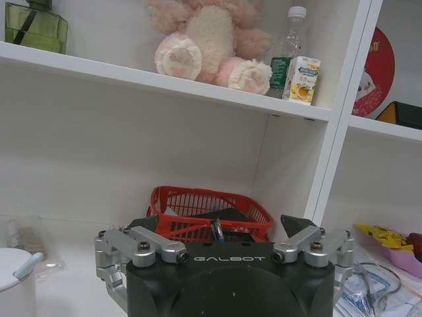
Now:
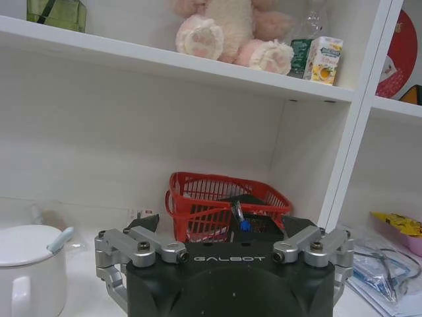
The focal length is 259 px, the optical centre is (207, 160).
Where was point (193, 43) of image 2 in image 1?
[171, 62]
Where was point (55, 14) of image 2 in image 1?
[35, 28]
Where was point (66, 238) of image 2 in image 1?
[35, 263]
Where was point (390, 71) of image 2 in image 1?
[369, 88]
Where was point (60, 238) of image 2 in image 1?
[28, 264]
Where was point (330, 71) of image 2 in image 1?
[308, 90]
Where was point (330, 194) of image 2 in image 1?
[309, 211]
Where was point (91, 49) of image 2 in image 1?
[66, 69]
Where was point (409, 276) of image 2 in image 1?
[388, 291]
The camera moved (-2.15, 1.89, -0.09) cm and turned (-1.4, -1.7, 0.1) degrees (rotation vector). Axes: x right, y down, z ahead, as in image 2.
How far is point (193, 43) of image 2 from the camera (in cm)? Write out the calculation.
Match in image 1: (171, 62)
Lens distortion: small
With the camera's turn undone = (171, 62) rotated by (1.4, 1.7, -0.1) degrees = (178, 55)
Disparity in x = 178 - 193 = -15 px
Pixels from centre = 178 - 207 = -29 px
Depth = (focal length * move right - pixels from centre * move ahead) / disparity = (259 * (-2.15) - (-29) * (-0.09)) / (-15) = (-556.85 - 2.61) / (-15) = -559.46 / (-15) = 37.3 cm
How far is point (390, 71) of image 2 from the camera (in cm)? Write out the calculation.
Match in image 1: (369, 88)
Lens distortion: small
With the camera's turn undone = (369, 88) rotated by (1.4, 1.7, -0.1) degrees = (381, 79)
Disparity in x = 381 - 390 = -9 px, too small to triangulate
Depth by eye: about 57.8 cm
